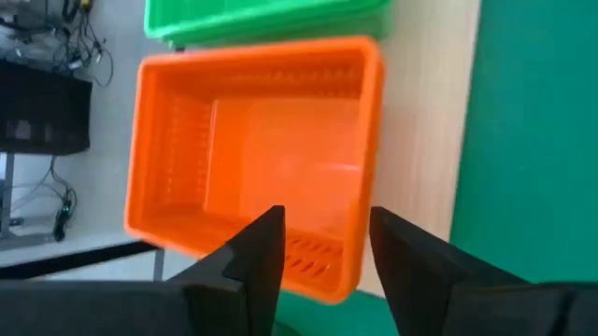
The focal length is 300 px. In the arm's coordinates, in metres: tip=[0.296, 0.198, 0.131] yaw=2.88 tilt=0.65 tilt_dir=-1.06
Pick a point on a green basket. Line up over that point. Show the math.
Green basket: pixel (217, 22)
Going straight down, the gripper lands at: (362, 218)
Error right in the image ≈ -0.079 m
Error up in the image ≈ 0.113 m
Image right, in the arm's axes = (cos(yaw), sin(yaw)) = (cos(2.88), sin(2.88)) = (-0.966, 0.259)
Image up, in the arm's axes = (-sin(yaw), cos(yaw)) = (-0.259, -0.966)
Move = error right × image right + error up × image up = -0.079 × (-0.966, 0.259) + 0.113 × (-0.259, -0.966) = (0.047, -0.130) m
Goal = tip + move = (0.296, 0.198) + (0.047, -0.130) = (0.343, 0.068) m
Distance to move = √(0.047² + (-0.130)²) = 0.138 m
Already lined up (within 0.02 m)? 0.138 ≥ 0.02, so no
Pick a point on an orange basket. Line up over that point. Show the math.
Orange basket: pixel (258, 115)
Going straight down, the gripper lands at: (362, 218)
Error right in the image ≈ -0.098 m
Error up in the image ≈ 0.077 m
Image right, in the arm's axes = (cos(yaw), sin(yaw)) = (cos(2.88), sin(2.88)) = (-0.966, 0.259)
Image up, in the arm's axes = (-sin(yaw), cos(yaw)) = (-0.259, -0.966)
Move = error right × image right + error up × image up = -0.098 × (-0.966, 0.259) + 0.077 × (-0.259, -0.966) = (0.075, -0.100) m
Goal = tip + move = (0.296, 0.198) + (0.075, -0.100) = (0.371, 0.098) m
Distance to move = √(0.075² + (-0.100)²) = 0.125 m
Already lined up (within 0.02 m)? 0.125 ≥ 0.02, so no
